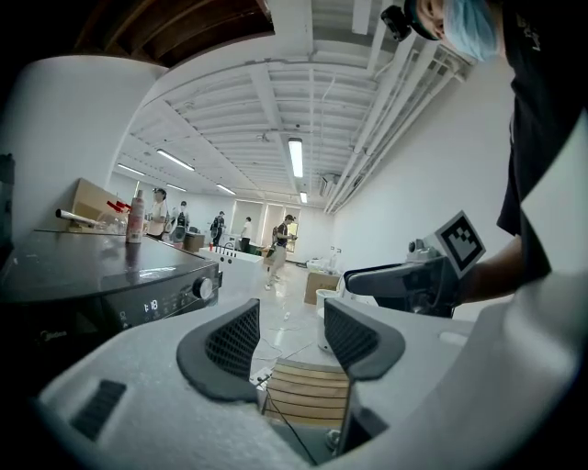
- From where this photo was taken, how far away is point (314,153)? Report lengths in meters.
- 2.496 meters
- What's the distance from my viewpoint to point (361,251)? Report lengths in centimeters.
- 218.8 centimeters
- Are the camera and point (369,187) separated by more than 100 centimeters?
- Yes
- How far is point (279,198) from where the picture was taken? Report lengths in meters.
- 4.930 meters
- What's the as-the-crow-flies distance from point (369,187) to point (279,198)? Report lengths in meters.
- 3.263 meters
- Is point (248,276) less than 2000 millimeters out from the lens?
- No
